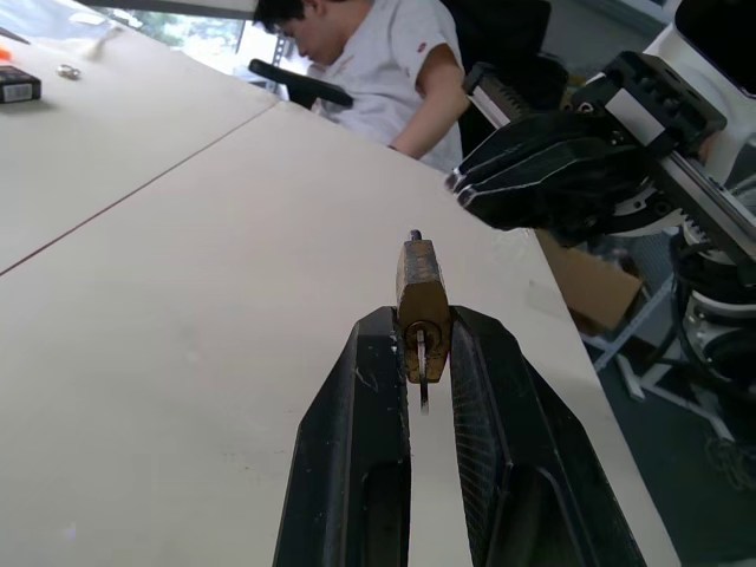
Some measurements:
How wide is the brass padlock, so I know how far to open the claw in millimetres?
11 millimeters
